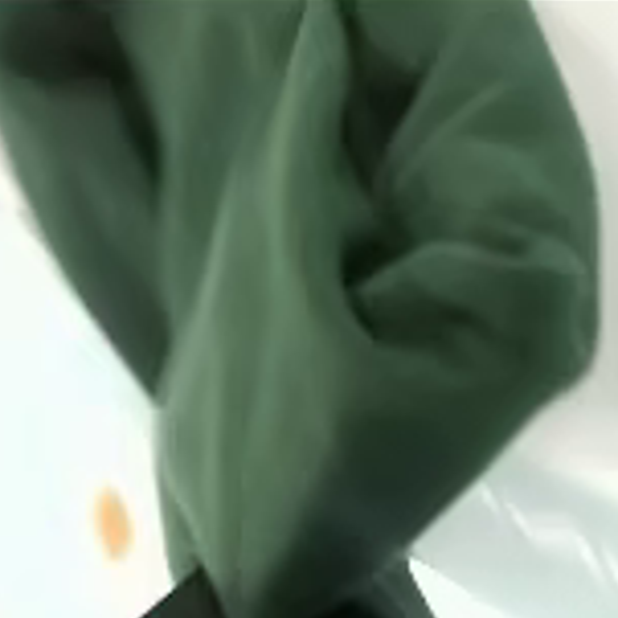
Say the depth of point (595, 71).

0.241 meters.

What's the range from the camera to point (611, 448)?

0.254 meters.

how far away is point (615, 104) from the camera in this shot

0.238 meters.

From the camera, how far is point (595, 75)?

0.241 meters.

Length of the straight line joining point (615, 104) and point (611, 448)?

0.088 meters.

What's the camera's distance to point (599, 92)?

0.241 meters.

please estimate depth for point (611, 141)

0.241 meters.

